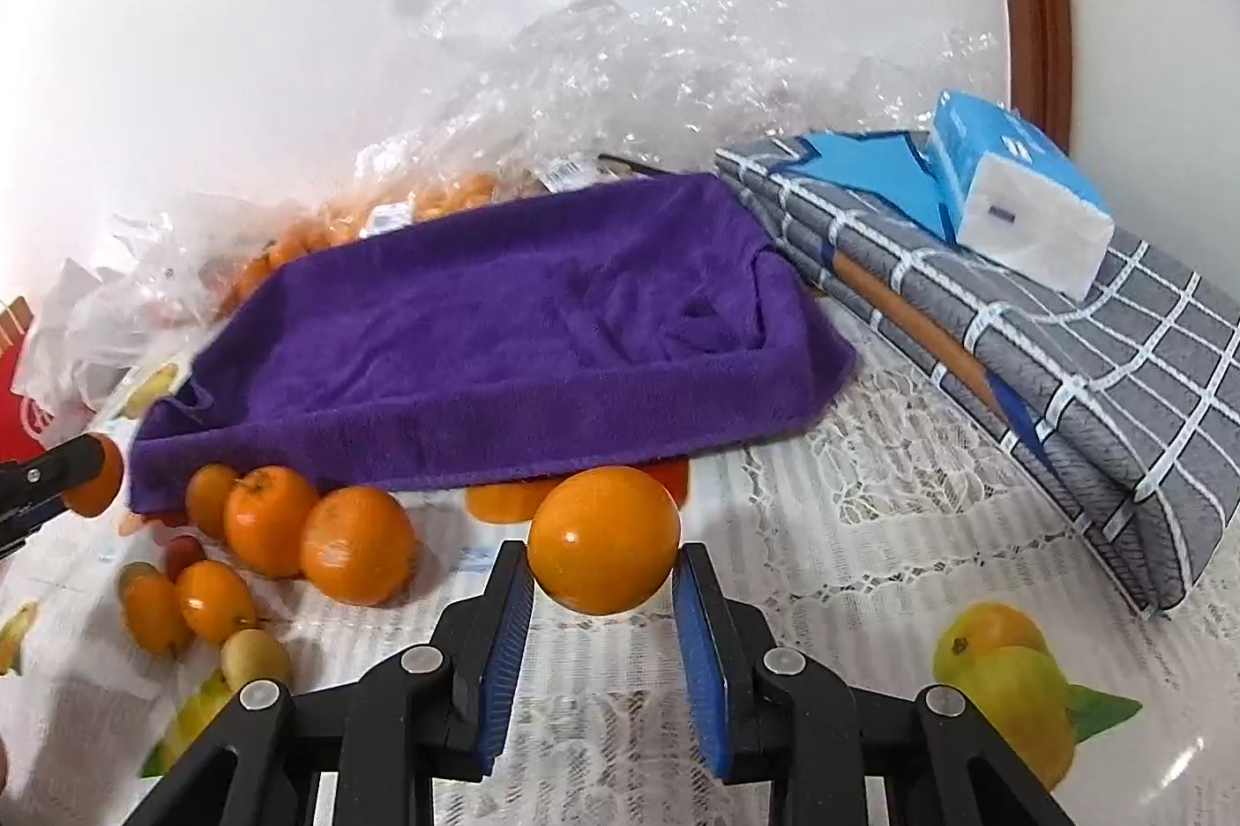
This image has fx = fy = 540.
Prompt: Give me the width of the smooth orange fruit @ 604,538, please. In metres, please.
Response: Around 0.031 m across.

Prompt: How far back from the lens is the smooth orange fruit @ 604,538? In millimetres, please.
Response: Approximately 102 mm.

